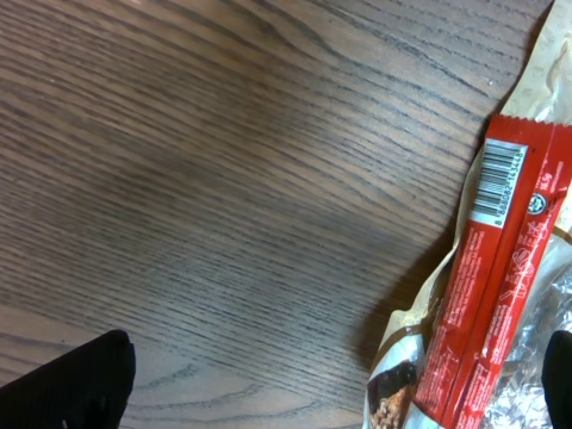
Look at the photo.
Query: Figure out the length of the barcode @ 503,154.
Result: 32 millimeters
